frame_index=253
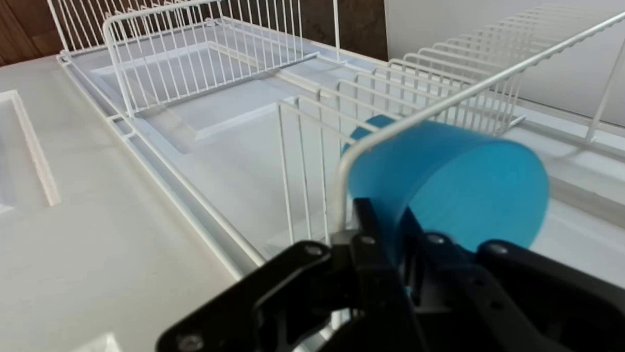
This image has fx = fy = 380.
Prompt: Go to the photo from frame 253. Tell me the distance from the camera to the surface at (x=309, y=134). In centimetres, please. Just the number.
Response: 39.3

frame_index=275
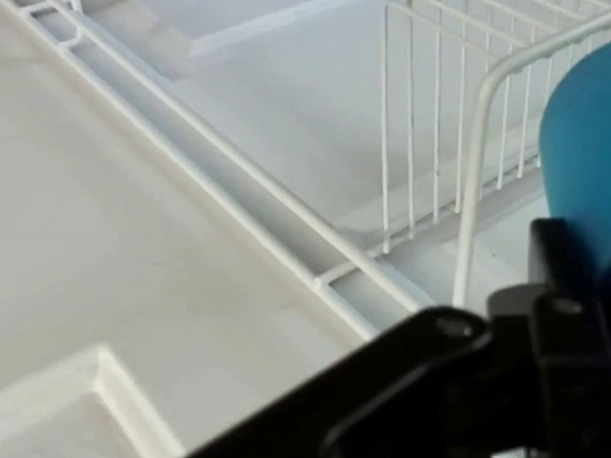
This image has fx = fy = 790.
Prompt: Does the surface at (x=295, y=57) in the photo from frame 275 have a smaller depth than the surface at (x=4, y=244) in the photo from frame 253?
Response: No

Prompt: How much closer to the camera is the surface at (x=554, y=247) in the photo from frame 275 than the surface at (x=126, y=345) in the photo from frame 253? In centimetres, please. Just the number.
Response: 6.2

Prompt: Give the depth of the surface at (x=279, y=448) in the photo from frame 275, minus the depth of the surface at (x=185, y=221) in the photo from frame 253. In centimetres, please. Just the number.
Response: -19.3

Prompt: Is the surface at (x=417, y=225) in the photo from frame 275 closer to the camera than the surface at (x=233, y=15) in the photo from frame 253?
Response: Yes

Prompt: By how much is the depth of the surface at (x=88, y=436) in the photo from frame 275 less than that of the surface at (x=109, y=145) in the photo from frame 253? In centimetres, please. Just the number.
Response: 11.2

